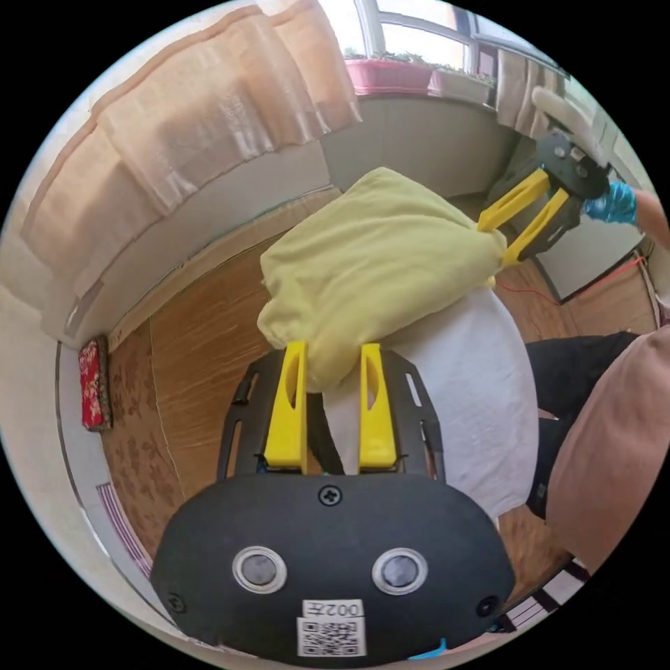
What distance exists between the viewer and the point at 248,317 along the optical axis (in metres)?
0.628

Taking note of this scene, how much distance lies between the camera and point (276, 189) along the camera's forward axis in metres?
0.592

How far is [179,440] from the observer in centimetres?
55.9

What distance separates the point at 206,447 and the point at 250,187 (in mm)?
933

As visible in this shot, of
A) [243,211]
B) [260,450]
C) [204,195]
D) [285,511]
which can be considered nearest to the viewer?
[285,511]

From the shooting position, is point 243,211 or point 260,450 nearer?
point 260,450

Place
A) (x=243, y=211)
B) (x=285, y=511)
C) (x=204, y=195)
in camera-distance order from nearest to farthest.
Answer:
(x=285, y=511) < (x=204, y=195) < (x=243, y=211)

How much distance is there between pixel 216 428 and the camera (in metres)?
0.556

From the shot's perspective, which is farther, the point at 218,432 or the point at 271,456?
the point at 218,432

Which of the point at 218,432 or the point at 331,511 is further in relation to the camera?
the point at 218,432

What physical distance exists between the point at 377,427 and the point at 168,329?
0.961 m

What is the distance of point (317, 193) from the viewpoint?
0.675m

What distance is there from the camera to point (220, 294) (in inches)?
26.13

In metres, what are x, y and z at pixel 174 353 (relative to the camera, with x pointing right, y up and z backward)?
(-0.665, -0.052, -0.638)

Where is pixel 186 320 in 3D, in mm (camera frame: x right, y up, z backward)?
(-615, 81, -659)

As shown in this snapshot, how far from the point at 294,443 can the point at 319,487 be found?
0.021 m

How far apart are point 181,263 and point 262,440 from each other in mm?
971

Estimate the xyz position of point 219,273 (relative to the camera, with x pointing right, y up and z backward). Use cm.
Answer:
(-47.9, 26.8, -68.5)

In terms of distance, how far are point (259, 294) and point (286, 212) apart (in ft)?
1.160

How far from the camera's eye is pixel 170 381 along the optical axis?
616 millimetres

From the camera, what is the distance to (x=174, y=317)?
2.211ft

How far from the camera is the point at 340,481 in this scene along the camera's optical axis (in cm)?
4.9
